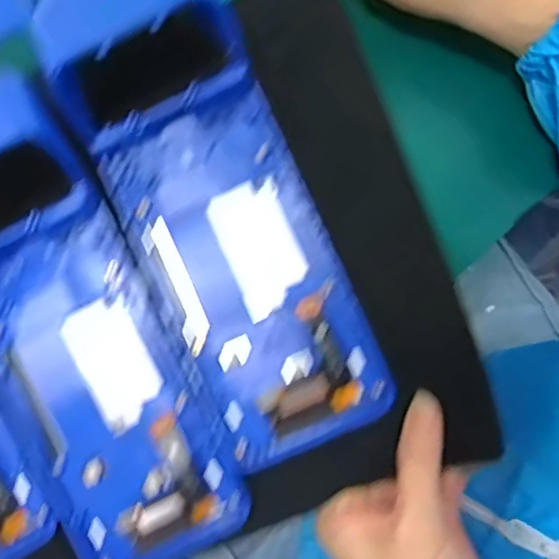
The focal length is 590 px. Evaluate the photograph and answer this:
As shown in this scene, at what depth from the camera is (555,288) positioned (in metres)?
0.84

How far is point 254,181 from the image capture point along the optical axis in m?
0.28

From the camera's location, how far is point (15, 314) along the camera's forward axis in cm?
27.2

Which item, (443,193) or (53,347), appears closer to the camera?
(53,347)

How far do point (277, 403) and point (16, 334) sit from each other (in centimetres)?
12.8

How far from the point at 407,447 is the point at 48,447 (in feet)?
0.54

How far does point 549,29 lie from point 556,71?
0.02 m

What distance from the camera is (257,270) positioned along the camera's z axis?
275 mm

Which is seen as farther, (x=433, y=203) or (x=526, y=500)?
(x=433, y=203)

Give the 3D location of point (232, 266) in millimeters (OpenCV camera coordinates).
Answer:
(-23, -6, 276)

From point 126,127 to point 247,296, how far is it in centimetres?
9.4

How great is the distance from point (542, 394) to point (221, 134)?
0.21 meters

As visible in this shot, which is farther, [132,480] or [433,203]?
[433,203]

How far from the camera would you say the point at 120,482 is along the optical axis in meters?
0.27

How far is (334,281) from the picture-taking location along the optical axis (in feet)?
0.89

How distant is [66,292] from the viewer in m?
0.28

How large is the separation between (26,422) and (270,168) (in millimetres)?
164

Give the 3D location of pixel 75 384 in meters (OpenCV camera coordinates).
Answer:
(-0.097, 0.050, 0.272)

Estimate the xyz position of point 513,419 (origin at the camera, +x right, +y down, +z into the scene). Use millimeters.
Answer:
(121, 73, 317)

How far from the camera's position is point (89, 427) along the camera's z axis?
10.58 inches

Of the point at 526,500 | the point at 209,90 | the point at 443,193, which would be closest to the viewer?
the point at 209,90

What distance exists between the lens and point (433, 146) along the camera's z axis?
0.38 meters

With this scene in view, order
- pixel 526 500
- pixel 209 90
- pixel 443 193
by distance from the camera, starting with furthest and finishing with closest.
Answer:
pixel 443 193 > pixel 526 500 > pixel 209 90
